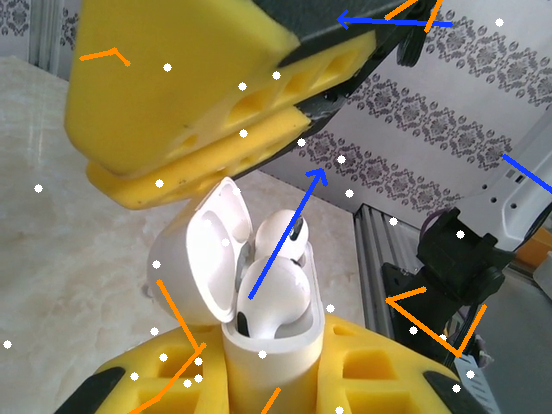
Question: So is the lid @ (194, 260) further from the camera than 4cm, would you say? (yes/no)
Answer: Yes

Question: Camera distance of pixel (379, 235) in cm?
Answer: Roughly 62.5cm

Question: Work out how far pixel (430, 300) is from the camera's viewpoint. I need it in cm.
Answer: Roughly 40.5cm

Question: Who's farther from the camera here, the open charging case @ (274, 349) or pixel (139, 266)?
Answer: Pixel (139, 266)

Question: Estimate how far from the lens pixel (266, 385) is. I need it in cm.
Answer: Roughly 6.5cm

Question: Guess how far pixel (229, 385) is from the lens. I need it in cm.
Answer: Roughly 6.8cm

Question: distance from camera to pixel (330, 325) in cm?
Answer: Roughly 7.9cm

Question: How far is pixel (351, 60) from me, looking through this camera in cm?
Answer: Roughly 7.4cm

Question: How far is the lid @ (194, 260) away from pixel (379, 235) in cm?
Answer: Roughly 60.3cm

